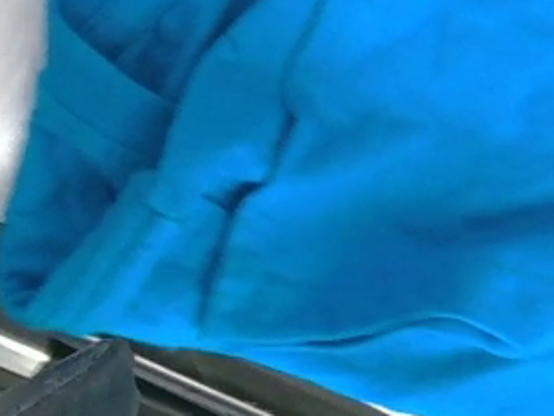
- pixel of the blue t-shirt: [541, 66]
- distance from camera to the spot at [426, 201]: 24.6 centimeters
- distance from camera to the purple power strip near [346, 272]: not visible
